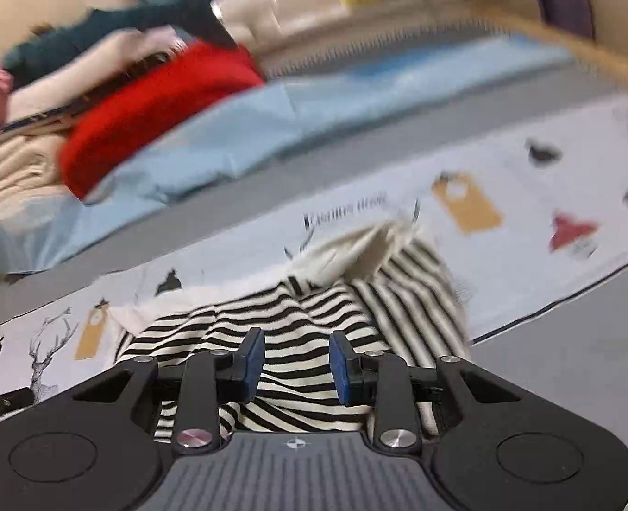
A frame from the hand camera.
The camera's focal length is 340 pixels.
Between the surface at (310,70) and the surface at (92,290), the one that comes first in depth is the surface at (92,290).
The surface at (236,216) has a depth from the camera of twenty-three inches.
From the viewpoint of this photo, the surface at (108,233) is thirty inches away.
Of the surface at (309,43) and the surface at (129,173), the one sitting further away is the surface at (309,43).
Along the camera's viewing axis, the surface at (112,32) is twenty-seven inches out.
